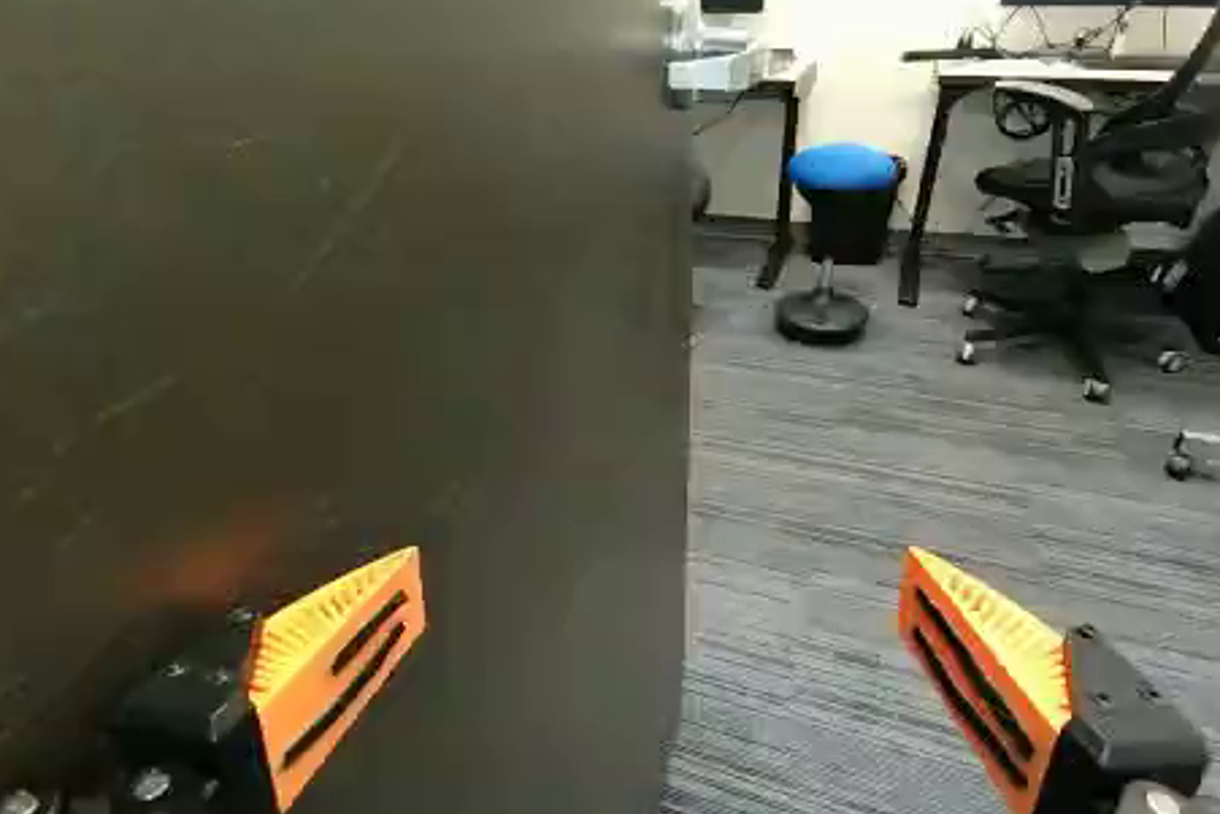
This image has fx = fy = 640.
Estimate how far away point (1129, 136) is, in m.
1.56
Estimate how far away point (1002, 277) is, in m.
2.45
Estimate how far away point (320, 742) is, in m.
0.14
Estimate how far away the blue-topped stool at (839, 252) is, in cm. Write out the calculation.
True size ≈ 60.8 cm
Edges: (833, 345), (848, 145)
Size in pixels = √((848 - 833)² + (345 - 145)²) = 201 px
Depth = focal length × true size / size in pixels = 640 × 60.8 / 201 = 193.6 cm
